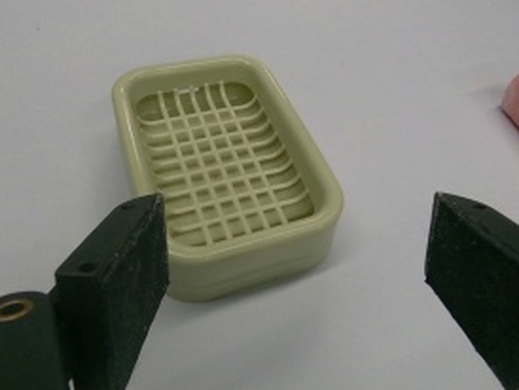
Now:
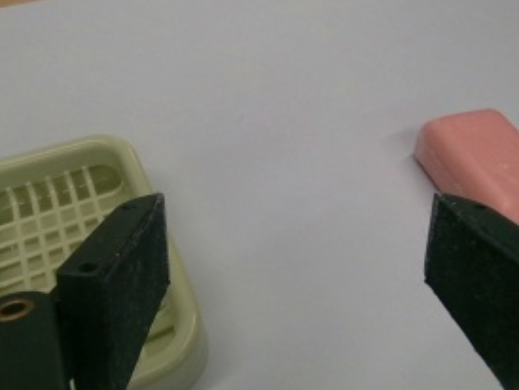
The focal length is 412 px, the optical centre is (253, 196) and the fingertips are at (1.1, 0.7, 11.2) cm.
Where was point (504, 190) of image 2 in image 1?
out of view
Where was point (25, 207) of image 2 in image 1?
[173, 109]
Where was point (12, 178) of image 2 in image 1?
[163, 83]
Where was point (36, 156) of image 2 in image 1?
[186, 66]
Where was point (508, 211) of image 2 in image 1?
out of view
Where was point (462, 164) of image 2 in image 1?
out of view
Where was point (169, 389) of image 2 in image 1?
[308, 256]
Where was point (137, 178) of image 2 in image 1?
[274, 95]
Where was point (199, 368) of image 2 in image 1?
[329, 248]
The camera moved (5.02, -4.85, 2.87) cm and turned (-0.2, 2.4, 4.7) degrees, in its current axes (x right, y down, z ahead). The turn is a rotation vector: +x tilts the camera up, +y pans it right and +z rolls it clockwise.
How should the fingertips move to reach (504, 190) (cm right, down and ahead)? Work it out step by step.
In image 1: out of view, so can't triangulate
Estimated depth ≈ 20.2 cm
Right of the camera = (x − centre x) × depth ÷ focal length = (504 − 253) × 20.2 ÷ 412 = 12.3 cm
Down from the camera = (y − centre y) × depth ÷ focal length = (190 − 196) × 20.2 ÷ 412 = -0.3 cm
Offset = (right, down, depth) − fingertips = (12.3, -0.3, 20.2) − (1.1, 0.7, 11.2) = (11.2, -1.0, 9.0) cm
Is that point where the fingertips would close? no
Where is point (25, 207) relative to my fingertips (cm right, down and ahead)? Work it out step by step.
In image 1: (173, 109)
Lens distortion: small
With the camera's turn undone = (173, 109) rotated by (0.2, -2.4, -4.7) degrees = (148, 114)
Shift in x = 148 − 25 = 123 px
Pixels from centre = 148 − 253 = -105 px
Depth = (focal length × move right − pixels from centre × move ahead) ÷ shift = (412 × 5.02 − (-105) × 2.87) ÷ 123 = (2068.24 − (-301.35)) ÷ 123 = 2369.59 ÷ 123 = 19.3 cm
Right of the camera = (x − centre x) × depth ÷ focal length = (25 − 253) × 19.3 ÷ 412 = -10.7 cm
Down from the camera = (y − centre y) × depth ÷ focal length = (207 − 196) × 19.3 ÷ 412 = 0.5 cm
Offset = (right, down, depth) − fingertips = (-10.7, 0.5, 19.3) − (1.1, 0.7, 11.2) = (-11.8, -0.2, 8.1) cm
Is that point where the fingertips would close? no
